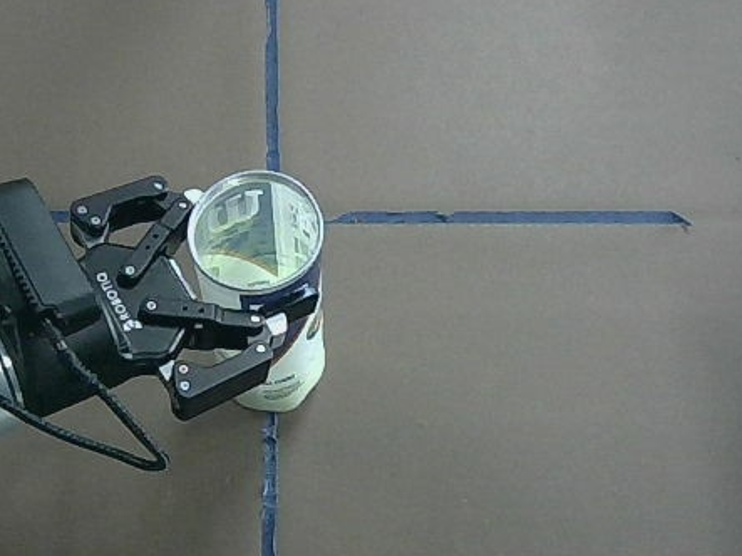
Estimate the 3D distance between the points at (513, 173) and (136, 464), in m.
0.368
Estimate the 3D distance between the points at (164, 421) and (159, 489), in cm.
5.3
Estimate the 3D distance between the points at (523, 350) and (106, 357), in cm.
36.0
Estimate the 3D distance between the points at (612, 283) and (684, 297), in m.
0.054
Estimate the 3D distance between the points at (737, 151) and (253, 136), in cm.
38.2
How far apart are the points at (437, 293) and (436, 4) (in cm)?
26.3
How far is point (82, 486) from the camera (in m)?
0.824
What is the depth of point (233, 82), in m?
0.938
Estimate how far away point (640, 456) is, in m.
0.831
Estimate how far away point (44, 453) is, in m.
0.829
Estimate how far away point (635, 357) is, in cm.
86.0
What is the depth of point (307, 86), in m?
0.940
